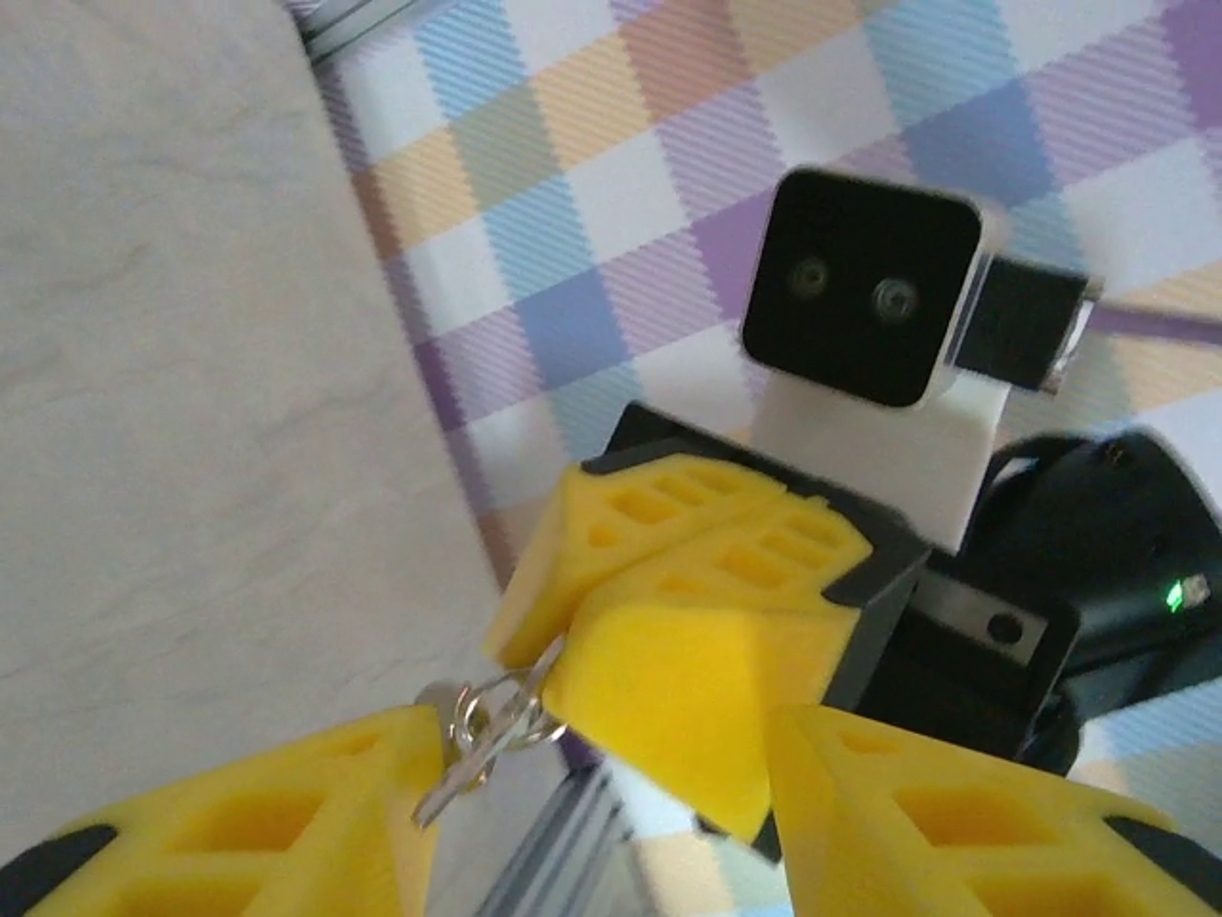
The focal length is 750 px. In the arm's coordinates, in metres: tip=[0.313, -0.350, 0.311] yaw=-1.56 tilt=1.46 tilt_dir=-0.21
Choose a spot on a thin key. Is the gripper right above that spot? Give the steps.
Thin key: at (430, 807)
Spot straight below the gripper: (606, 744)
Gap right in the picture ≈ -0.010 m
Gap up in the picture ≈ -0.008 m
Picture right, in the arm's axes = (cos(yaw), sin(yaw)) = (cos(-1.56), sin(-1.56)) = (0.011, -1.000)
Picture up, in the arm's axes = (-sin(yaw), cos(yaw)) = (1.000, 0.011)
Move = gap right · picture right + gap up · picture up = -0.010 · (0.011, -1.000) + (-0.008) · (1.000, 0.011) = (-0.008, 0.010) m
Goal = tip + move = (0.313, -0.350) + (-0.008, 0.010) = (0.305, -0.340) m
Length of the move = √((-0.008)² + 0.010²) = 0.013 m
Lined up (within 0.02 m)? 0.013 < 0.02, so yes
